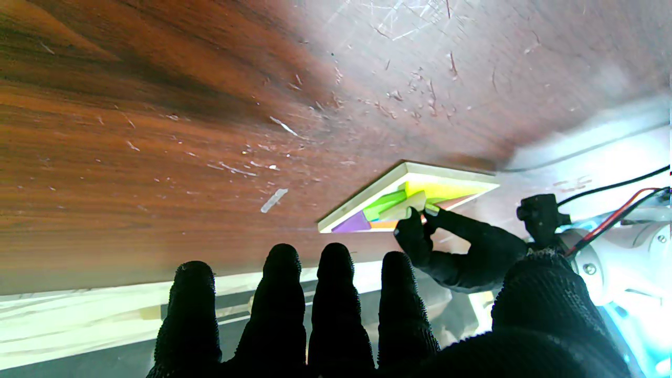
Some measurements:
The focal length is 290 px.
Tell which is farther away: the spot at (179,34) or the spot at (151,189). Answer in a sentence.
Between the spot at (151,189) and the spot at (179,34), the one that lies farther from the camera is the spot at (151,189).

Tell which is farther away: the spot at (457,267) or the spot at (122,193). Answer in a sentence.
Between the spot at (122,193) and the spot at (457,267), the one that lies farther from the camera is the spot at (457,267).

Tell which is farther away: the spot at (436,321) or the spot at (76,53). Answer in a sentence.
Between the spot at (76,53) and the spot at (436,321), the one that lies farther from the camera is the spot at (436,321).

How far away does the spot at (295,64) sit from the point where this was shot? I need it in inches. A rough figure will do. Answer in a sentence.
The depth of the spot at (295,64) is 5 in.

